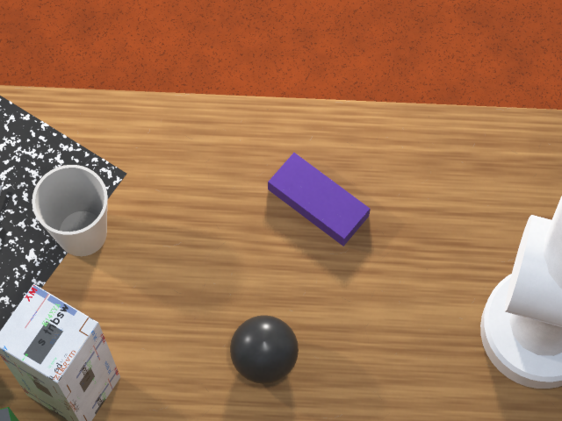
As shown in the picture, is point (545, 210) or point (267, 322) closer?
point (267, 322)

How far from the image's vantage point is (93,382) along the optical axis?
135.1 centimetres

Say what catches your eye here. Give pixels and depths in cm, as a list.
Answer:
- block (319,199): 148.1 cm
- ball (263,349): 137.9 cm

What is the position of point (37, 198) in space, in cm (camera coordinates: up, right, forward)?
(1.2, -23.7, 141.0)

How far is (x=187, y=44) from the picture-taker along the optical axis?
2.593 metres

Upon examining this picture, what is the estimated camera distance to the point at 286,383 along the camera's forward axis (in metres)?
1.435

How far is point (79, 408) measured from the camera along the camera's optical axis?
1.352 m

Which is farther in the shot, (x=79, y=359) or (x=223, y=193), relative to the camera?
(x=223, y=193)

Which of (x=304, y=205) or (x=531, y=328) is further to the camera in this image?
(x=304, y=205)

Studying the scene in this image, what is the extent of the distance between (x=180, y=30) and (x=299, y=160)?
1.156 meters

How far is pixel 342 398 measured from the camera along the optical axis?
1.429m

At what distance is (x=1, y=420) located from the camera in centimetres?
126.4

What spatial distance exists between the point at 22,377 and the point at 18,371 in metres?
0.024

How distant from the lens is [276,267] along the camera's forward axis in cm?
147.8

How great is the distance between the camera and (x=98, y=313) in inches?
57.50

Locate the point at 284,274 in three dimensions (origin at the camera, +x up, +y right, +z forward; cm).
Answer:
(-6.6, 0.3, 147.5)

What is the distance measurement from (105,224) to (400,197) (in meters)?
0.306

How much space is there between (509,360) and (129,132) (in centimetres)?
46.2
